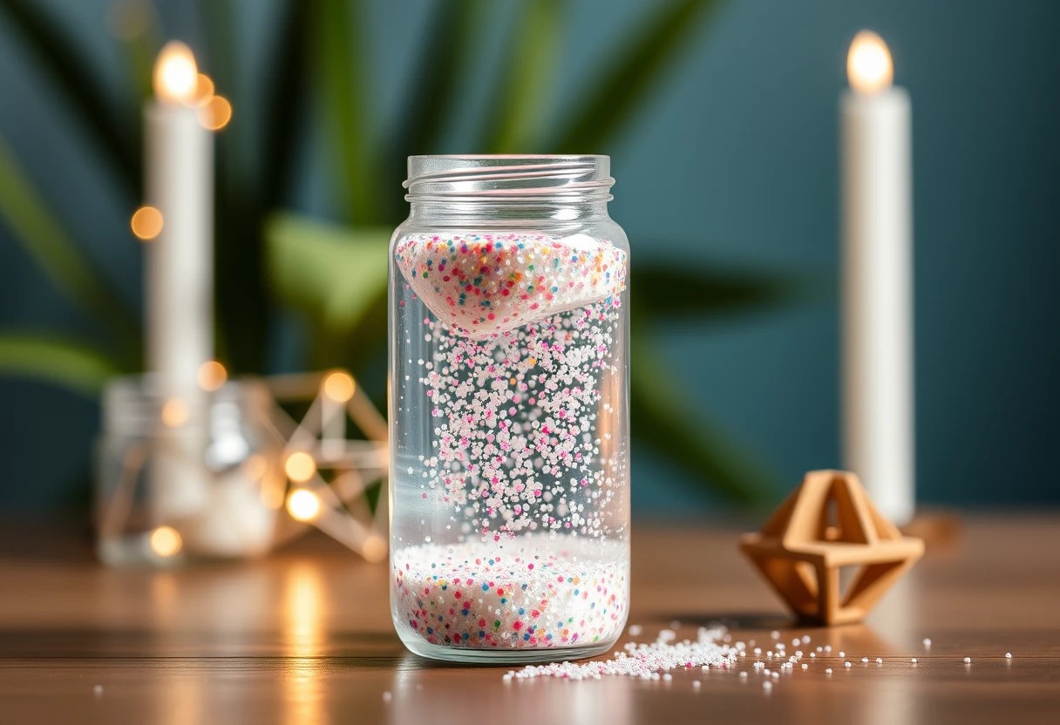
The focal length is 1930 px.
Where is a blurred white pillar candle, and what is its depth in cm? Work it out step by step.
Position in the image: (879, 278)
Edges: (866, 32), (892, 519)
Size in the image = √((892 - 866)² + (519 - 32)²) = 488 px
Real size ≈ 20.2 cm
Distance from the camera = focal length · real size / size in the image = 1930 · 20.2 / 488 = 79.9 cm
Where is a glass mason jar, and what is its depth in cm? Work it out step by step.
Position in the image: (508, 410)
Edges: (508, 156), (508, 660)
Size in the image = 660 - 156 = 504 px
Real size ≈ 15.6 cm
Distance from the camera = focal length · real size / size in the image = 1930 · 15.6 / 504 = 59.7 cm
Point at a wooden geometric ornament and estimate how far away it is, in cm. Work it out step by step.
Position in the image: (831, 547)
Edges: (744, 534), (913, 562)
Size in the image = √((913 - 744)² + (562 - 534)²) = 171 px
Real size ≈ 5.9 cm
Distance from the camera = focal length · real size / size in the image = 1930 · 5.9 / 171 = 66.6 cm
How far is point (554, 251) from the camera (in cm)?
58.6
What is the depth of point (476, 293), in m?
0.58
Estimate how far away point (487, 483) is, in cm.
59.1
